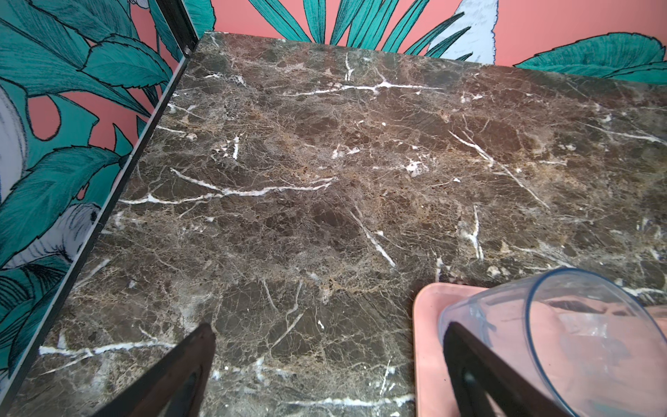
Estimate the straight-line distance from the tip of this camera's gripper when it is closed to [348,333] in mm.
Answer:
187

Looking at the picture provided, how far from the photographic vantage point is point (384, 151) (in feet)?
1.17

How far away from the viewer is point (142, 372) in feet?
0.78

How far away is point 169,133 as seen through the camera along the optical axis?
358 mm

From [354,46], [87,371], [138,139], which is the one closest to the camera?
[87,371]

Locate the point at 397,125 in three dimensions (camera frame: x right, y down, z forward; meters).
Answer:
(0.116, -0.114, 0.379)

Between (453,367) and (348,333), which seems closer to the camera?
(453,367)

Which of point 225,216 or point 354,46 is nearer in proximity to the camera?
point 225,216

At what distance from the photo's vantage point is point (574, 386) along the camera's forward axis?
0.17 metres

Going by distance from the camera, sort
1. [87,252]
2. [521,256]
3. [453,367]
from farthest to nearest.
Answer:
[87,252] > [521,256] > [453,367]

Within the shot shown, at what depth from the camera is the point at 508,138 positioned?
1.235 ft

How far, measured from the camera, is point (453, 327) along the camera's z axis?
89mm

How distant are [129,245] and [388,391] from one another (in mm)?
336

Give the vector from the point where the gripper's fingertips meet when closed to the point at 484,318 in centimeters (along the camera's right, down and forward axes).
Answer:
(12.1, 3.2, 8.3)

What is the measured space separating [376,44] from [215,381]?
54.6cm

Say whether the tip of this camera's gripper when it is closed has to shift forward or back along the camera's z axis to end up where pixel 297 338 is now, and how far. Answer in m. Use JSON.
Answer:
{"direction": "forward", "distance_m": 0.161}

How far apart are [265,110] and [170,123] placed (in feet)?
0.48

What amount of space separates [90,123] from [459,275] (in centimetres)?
52.4

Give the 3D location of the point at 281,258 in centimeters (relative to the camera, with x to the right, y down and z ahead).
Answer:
(-5.5, 6.5, 28.9)

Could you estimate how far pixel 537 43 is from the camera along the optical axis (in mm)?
423

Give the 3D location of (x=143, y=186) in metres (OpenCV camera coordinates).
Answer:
(-0.250, -0.019, 0.321)

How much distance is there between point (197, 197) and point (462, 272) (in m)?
0.35

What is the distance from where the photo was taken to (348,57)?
440 mm

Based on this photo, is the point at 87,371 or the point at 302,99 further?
the point at 302,99

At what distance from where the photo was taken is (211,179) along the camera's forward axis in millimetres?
329

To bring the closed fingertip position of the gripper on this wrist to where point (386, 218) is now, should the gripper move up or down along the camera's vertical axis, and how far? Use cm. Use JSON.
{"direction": "up", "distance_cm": 3.0}

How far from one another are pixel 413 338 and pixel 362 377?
66mm
